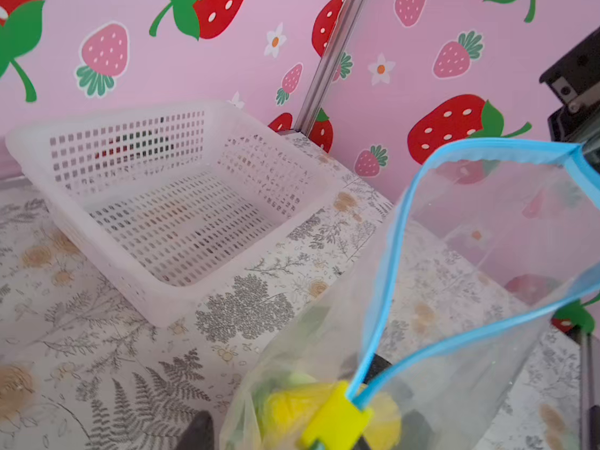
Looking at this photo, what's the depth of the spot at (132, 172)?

50.4 centimeters

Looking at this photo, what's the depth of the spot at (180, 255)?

45.6 centimeters

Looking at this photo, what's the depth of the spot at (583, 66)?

26.5 centimeters

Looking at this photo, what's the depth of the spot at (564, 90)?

28.1 centimeters

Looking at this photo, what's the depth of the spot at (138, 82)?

53.3 centimeters

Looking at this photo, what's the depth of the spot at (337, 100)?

92.0 centimeters

